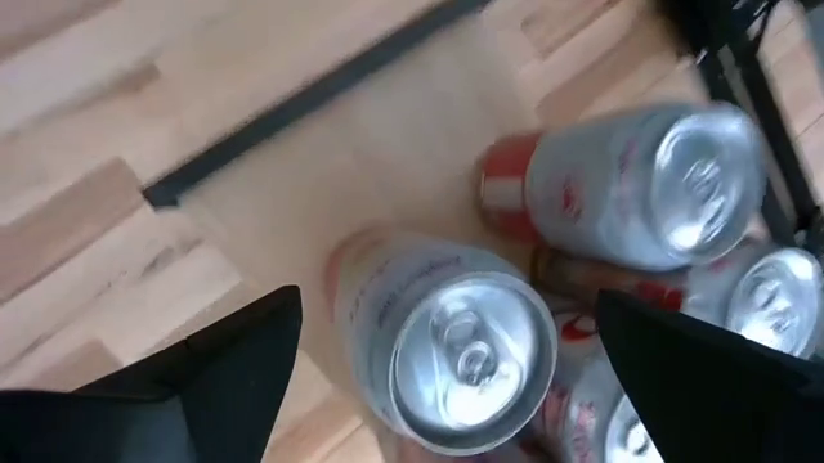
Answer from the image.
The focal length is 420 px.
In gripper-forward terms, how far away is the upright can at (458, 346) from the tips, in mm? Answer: ~6 millimetres
